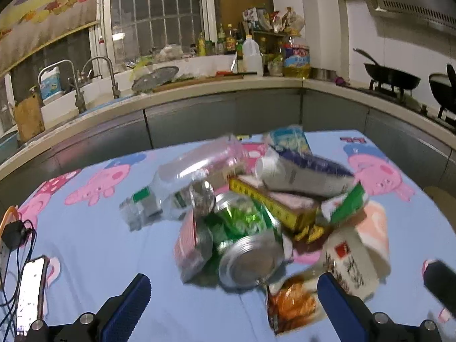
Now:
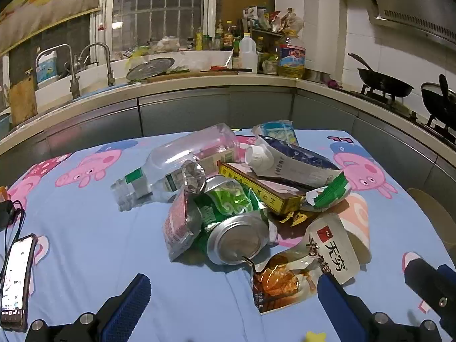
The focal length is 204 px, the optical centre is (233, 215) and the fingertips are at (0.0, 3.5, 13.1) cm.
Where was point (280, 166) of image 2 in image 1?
[292, 178]
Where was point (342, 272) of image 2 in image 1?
[361, 288]
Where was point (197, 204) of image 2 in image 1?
[207, 224]
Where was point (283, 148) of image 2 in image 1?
[295, 158]
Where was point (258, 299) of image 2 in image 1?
[274, 322]
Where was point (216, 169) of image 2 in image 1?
[227, 183]
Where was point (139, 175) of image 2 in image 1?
[146, 194]
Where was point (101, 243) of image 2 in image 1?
[111, 265]
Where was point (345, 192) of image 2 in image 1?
[363, 203]
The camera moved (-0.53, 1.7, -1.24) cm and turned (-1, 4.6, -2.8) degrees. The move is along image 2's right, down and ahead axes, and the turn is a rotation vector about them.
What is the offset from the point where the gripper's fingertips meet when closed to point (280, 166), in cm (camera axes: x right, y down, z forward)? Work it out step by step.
Match in image 1: (292, 178)
Lens distortion: small
With the camera's turn undone = (292, 178) rotated by (1, -4.6, 2.8) degrees = (277, 178)
Shift in y = 178 - 166 = 12 px
Pixels from centre = 178 - 215 = -37 px
Depth = (focal length · move down - pixels from centre · move ahead) / shift = (204 · 1.7 - (-37) · (-1.24)) / 12 = (346.8 - 45.88) / 12 = 300.92 / 12 = 25.1 cm
Right of the camera ≈ 6.0 cm
Down from the camera ≈ -6.3 cm
Offset = (right, down, depth) - fingertips = (6.0, -6.3, 25.1) - (0.0, 3.5, 13.1) = (6.0, -9.8, 12.0) cm
Between the fingers? no
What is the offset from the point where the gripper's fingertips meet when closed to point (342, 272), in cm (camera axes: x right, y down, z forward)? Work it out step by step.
Match in image 1: (361, 288)
Lens distortion: too large to triangulate
Depth by eye ≈ 19.9 cm
Right of the camera ≈ 12.2 cm
Down from the camera ≈ 6.3 cm
Offset = (right, down, depth) - fingertips = (12.2, 6.3, 19.9) - (0.0, 3.5, 13.1) = (12.2, 2.8, 6.8) cm
Between the fingers? no
